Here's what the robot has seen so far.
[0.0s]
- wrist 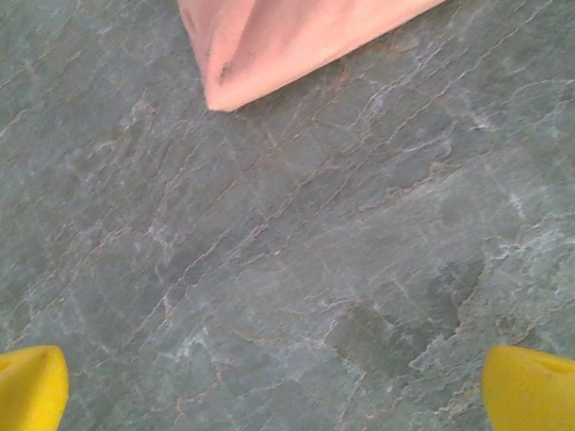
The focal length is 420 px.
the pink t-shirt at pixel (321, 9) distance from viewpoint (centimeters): 20
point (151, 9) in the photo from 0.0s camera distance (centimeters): 29
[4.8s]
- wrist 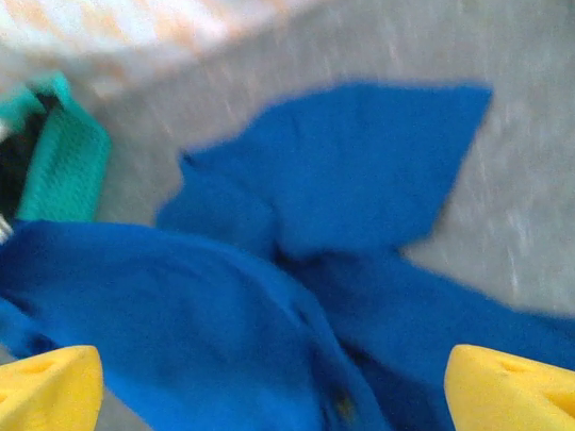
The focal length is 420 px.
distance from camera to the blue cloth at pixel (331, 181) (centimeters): 39
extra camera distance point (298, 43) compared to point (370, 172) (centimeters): 10
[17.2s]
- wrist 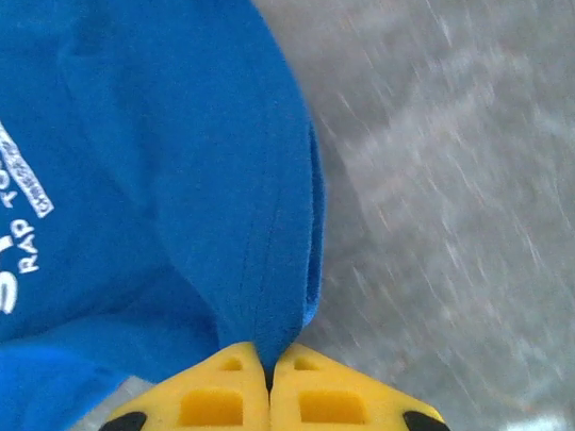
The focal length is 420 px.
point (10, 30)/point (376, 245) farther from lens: point (10, 30)
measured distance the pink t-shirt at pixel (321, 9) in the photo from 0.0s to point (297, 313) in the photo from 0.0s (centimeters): 15
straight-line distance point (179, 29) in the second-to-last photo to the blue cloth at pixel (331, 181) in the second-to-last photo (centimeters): 33
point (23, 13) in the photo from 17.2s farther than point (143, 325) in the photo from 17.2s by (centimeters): 4
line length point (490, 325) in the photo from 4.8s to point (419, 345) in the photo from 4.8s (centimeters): 5
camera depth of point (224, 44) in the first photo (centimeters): 21
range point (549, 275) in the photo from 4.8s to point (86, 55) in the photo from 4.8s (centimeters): 63
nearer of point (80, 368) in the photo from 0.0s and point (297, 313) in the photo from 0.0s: point (297, 313) in the photo from 0.0s
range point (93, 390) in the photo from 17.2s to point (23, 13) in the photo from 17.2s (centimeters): 24
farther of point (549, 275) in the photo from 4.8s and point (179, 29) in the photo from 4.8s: point (179, 29) in the photo from 4.8s
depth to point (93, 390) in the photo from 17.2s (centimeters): 23
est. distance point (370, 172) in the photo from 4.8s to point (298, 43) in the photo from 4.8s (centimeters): 20
